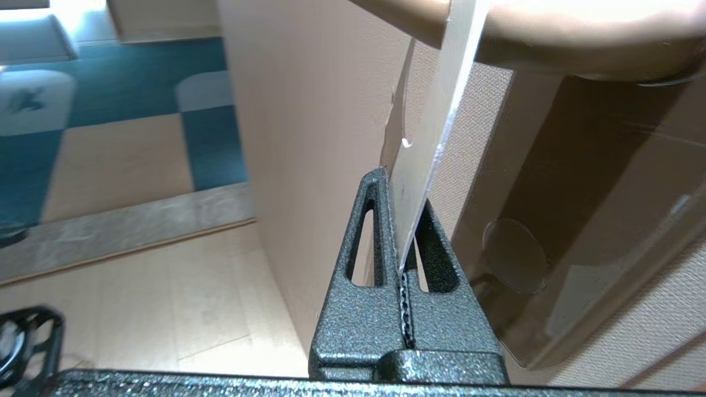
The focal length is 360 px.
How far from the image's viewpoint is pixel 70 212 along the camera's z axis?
4.720 feet

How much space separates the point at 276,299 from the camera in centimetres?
115.2

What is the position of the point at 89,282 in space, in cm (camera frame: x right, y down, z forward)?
(-91.2, 28.1, 120.8)

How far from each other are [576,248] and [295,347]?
40.39 inches

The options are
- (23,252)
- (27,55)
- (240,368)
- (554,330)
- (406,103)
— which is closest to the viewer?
(554,330)

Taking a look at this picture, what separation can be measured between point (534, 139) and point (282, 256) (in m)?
0.83

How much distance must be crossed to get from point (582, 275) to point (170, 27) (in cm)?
351.6

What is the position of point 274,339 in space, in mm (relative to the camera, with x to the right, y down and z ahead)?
(-239, 416, 1053)

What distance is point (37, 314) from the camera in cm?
53.9

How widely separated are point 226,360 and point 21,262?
88.0 centimetres

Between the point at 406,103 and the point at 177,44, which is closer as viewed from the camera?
the point at 406,103

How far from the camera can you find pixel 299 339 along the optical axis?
1.05 metres

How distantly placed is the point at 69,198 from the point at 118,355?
2.772 ft

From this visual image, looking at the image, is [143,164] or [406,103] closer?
[406,103]

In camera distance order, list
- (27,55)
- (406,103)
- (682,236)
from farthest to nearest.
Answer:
(27,55)
(406,103)
(682,236)

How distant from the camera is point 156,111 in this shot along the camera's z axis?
2036 millimetres

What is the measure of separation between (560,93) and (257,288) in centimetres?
117.9

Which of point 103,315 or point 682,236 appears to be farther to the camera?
point 103,315

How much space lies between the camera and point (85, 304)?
1147 millimetres

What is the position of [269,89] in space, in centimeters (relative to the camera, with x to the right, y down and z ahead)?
(-13.5, -17.5, 56.1)

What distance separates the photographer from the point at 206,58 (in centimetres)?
259.3

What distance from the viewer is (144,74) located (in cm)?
238.8

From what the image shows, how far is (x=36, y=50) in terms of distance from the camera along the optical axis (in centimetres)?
244.1
